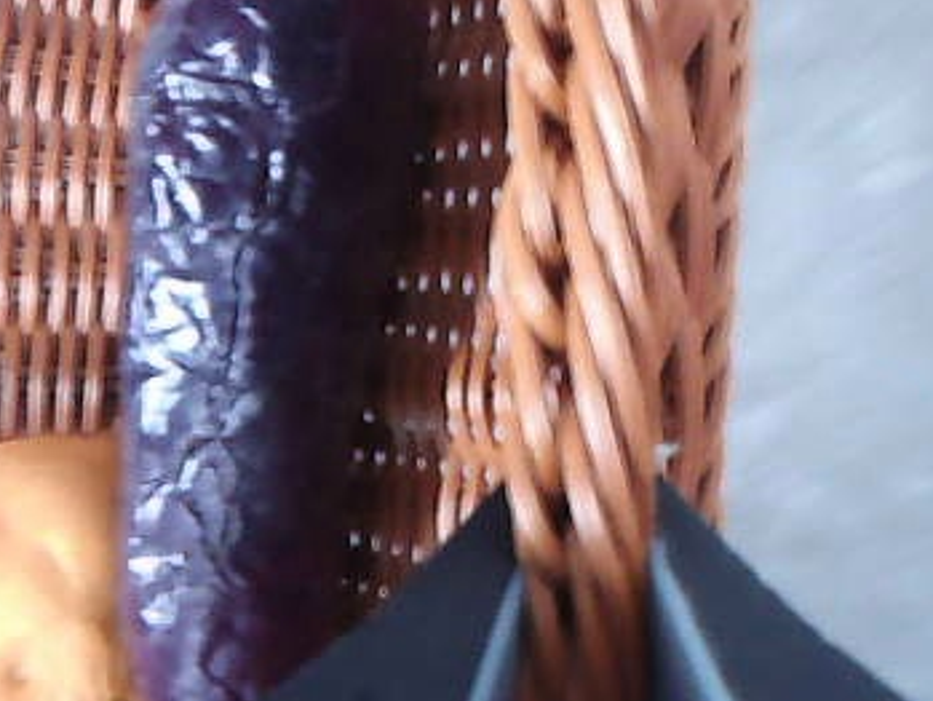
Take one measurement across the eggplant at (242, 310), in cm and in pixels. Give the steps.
Real span ≈ 4.0 cm
Opposite edges: (130, 304), (381, 319)
Span in the image = √((381 − 130)² + (319 − 304)²) = 251 px
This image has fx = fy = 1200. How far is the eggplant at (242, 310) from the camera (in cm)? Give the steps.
Distance from the camera = focal length × real span / span in the image = 1200 × 4.0 / 251 = 19.1 cm
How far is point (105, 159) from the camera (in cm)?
25.5
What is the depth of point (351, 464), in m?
0.198
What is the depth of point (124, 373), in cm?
19.1
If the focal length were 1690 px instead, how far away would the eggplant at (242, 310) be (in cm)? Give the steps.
Distance from the camera = focal length × real span / span in the image = 1690 × 4.0 / 251 = 26.9 cm
